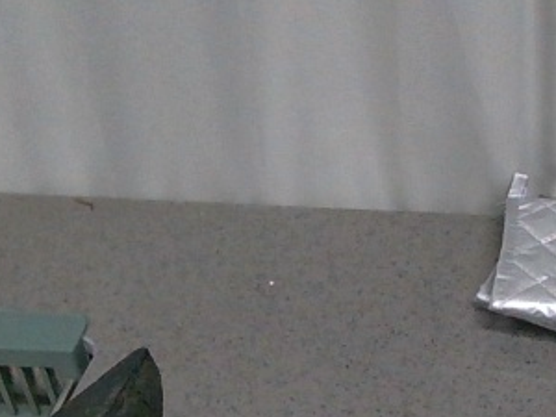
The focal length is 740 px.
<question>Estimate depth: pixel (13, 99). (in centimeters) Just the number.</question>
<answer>66.7</answer>
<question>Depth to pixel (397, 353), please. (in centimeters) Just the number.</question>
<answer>49.3</answer>
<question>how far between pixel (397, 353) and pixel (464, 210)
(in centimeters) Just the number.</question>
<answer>18.9</answer>
